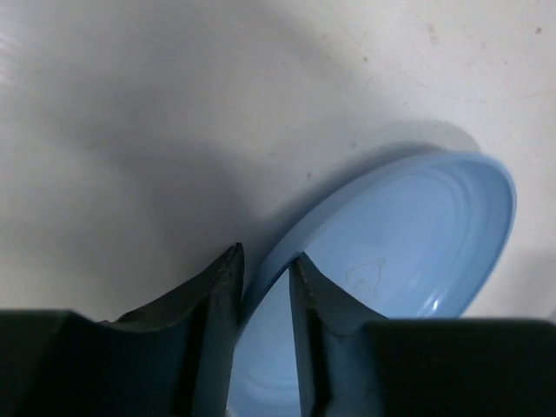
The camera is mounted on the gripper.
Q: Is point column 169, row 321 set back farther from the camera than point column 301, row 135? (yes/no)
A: No.
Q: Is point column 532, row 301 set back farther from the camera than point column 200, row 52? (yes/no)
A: Yes.
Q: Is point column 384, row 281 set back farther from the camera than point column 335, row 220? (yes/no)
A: Yes.
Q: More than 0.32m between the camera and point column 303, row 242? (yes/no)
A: No.
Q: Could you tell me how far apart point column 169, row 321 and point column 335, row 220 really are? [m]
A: Approx. 0.104m.
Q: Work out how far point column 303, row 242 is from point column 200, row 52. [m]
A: Approx. 0.088m.
